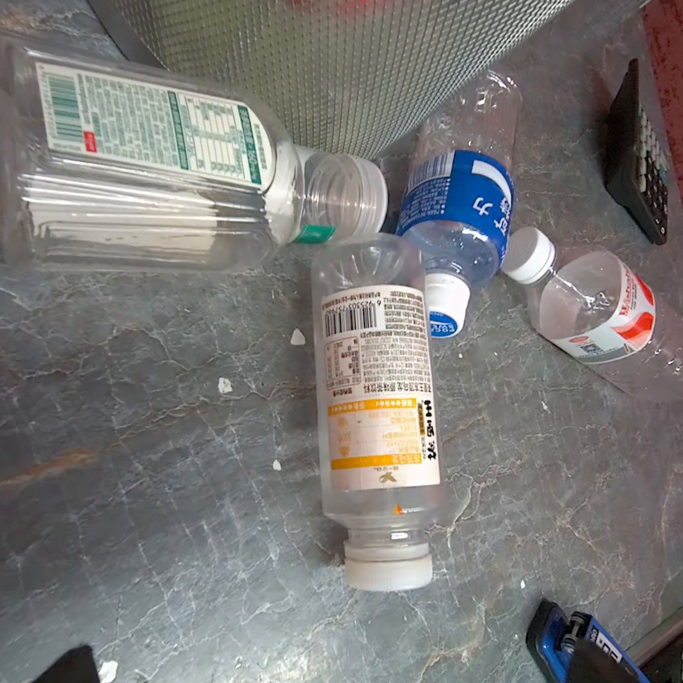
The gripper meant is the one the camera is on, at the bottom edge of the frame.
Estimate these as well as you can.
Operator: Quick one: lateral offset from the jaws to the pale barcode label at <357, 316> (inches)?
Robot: Right by 0.6 in
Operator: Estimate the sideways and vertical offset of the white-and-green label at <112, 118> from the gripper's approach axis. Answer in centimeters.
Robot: Left by 6.7 cm, up by 9.5 cm
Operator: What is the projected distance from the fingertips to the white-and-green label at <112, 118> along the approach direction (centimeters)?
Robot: 11.2 cm
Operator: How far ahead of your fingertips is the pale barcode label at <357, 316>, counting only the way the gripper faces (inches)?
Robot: 5.7 in
